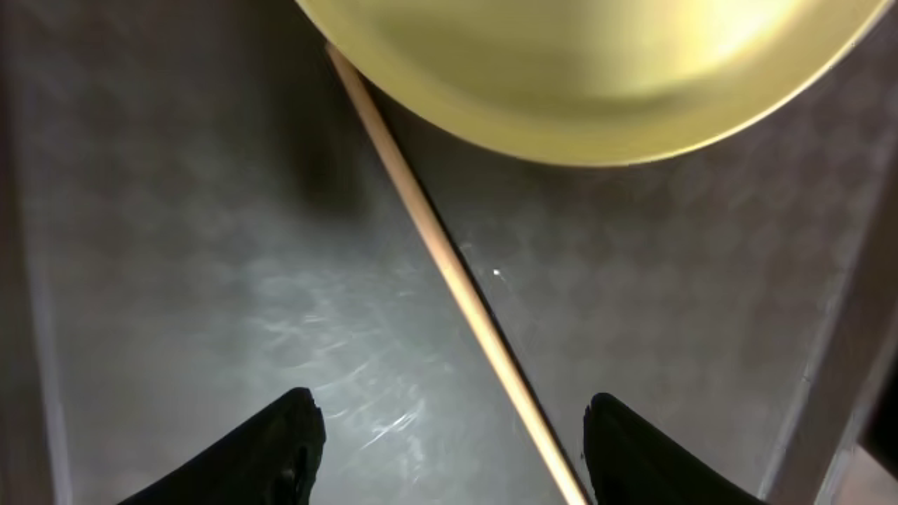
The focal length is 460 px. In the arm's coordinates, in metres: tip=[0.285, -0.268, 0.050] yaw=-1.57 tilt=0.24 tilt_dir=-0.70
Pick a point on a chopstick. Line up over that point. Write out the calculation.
Chopstick: at (449, 267)
Spot straight below the gripper: (423, 310)
Offset right in the image ≈ 0.008 m
Offset up in the image ≈ 0.014 m
Image right, in the arm's axes = (cos(yaw), sin(yaw)) = (cos(-1.57), sin(-1.57)) = (0.001, -1.000)
Image up, in the arm's axes = (-sin(yaw), cos(yaw)) = (1.000, 0.001)
Move = offset right * image right + offset up * image up = 0.008 * (0.001, -1.000) + 0.014 * (1.000, 0.001) = (0.014, -0.008) m
Goal = tip + move = (0.285, -0.268) + (0.014, -0.008) = (0.299, -0.276) m
Length of the move = sqrt(0.014^2 + (-0.008)^2) = 0.016 m
Lined up before the move (within 0.02 m)? 0.016 < 0.02, so yes
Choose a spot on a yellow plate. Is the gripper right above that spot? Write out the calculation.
Yellow plate: at (590, 69)
Spot straight below the gripper: (423, 310)
Offset right in the image ≈ 0.048 m
Offset up in the image ≈ 0.074 m
Image right, in the arm's axes = (cos(yaw), sin(yaw)) = (cos(-1.57), sin(-1.57)) = (0.001, -1.000)
Image up, in the arm's axes = (-sin(yaw), cos(yaw)) = (1.000, 0.001)
Move = offset right * image right + offset up * image up = 0.048 * (0.001, -1.000) + 0.074 * (1.000, 0.001) = (0.074, -0.048) m
Goal = tip + move = (0.285, -0.268) + (0.074, -0.048) = (0.359, -0.316) m
Length of the move = sqrt(0.074^2 + (-0.048)^2) = 0.088 m
Lined up (within 0.02 m)? 0.088 >= 0.02, so no
